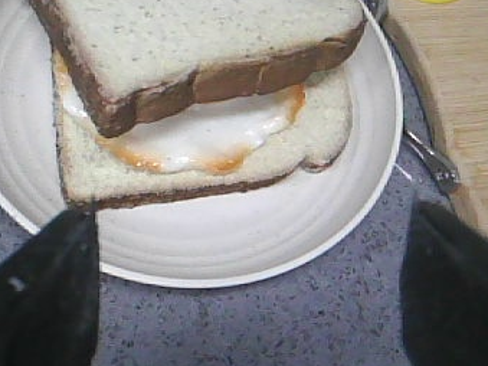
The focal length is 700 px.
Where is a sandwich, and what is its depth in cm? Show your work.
Location: (205, 42)
Edges: (53, 80), (356, 44)
Span in the image = √((356 - 53)² + (80 - 44)²) = 305 px
Actual span ≈ 13.1 cm
Distance = focal length · actual span / span in the image = 700 · 13.1 / 305 = 30.1 cm
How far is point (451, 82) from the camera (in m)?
0.355
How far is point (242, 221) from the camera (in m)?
0.301
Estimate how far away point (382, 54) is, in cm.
34.0
